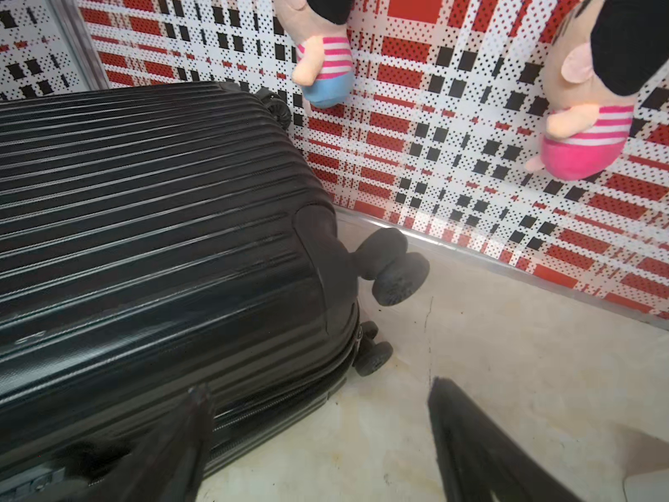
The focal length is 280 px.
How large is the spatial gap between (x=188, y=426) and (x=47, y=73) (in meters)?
0.761

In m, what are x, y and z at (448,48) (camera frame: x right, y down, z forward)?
(0.150, -0.250, 0.380)

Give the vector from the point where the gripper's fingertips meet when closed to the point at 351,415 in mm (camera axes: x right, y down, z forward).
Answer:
(25, 134, 245)

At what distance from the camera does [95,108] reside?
29.9cm

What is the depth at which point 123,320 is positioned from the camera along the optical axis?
0.158 meters

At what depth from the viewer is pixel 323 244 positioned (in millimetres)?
214

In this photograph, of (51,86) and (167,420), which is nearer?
(167,420)

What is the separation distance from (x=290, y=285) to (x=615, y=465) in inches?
17.21

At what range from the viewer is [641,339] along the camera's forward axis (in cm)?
47.7

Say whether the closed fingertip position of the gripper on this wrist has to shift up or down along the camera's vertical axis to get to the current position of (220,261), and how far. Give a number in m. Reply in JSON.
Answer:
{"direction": "up", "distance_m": 0.043}

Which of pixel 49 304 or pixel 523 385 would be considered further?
pixel 523 385

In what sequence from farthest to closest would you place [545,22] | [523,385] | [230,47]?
[230,47] > [523,385] > [545,22]

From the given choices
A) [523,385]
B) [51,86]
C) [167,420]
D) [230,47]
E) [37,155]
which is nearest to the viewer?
[167,420]

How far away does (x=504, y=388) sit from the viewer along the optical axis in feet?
1.279

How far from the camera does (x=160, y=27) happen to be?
18.82 inches

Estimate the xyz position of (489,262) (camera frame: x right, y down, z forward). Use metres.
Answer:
(0.295, 0.020, 0.556)

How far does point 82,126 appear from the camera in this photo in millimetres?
272

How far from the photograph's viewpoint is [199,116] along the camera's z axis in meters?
0.313

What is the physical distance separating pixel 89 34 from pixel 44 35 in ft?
0.238

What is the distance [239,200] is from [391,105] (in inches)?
13.10

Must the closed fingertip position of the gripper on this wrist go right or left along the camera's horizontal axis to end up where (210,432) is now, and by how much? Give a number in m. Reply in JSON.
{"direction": "left", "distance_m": 0.039}

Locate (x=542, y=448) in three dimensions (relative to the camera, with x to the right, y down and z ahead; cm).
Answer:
(24.3, 21.6, 34.6)

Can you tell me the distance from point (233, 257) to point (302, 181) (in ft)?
0.321

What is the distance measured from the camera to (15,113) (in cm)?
27.3

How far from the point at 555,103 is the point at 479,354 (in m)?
0.304

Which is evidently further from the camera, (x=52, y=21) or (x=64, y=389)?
(x=52, y=21)

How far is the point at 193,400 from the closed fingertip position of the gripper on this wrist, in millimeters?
41
